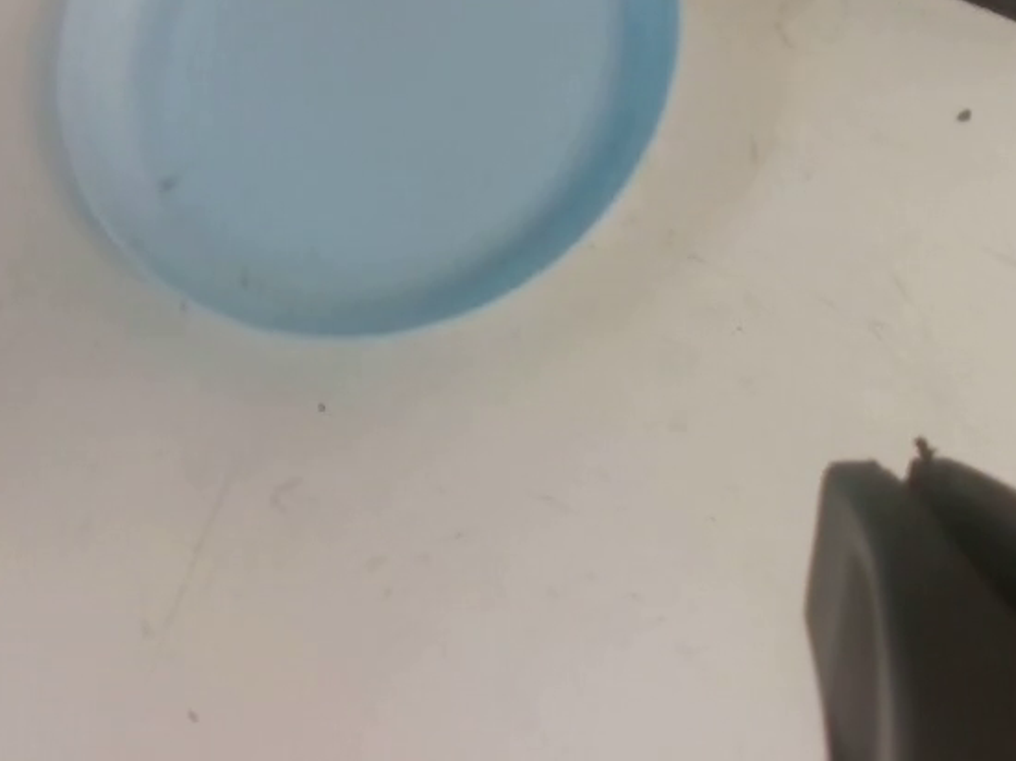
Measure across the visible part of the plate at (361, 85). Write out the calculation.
True size ≈ 19.5 cm
Edge pixels: (52, 105), (665, 105)
Size in the image = 665 − 52 = 613 px
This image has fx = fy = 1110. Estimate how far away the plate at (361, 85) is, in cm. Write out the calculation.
Depth = focal length × true size ÷ size in the image = 1110 × 19.5 ÷ 613 = 35.3 cm
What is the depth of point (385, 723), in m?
0.317
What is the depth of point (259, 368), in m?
0.346
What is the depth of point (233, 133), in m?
0.364
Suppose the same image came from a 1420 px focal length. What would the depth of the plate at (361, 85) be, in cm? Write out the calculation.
Depth = focal length × true size ÷ size in the image = 1420 × 19.5 ÷ 613 = 45.2 cm
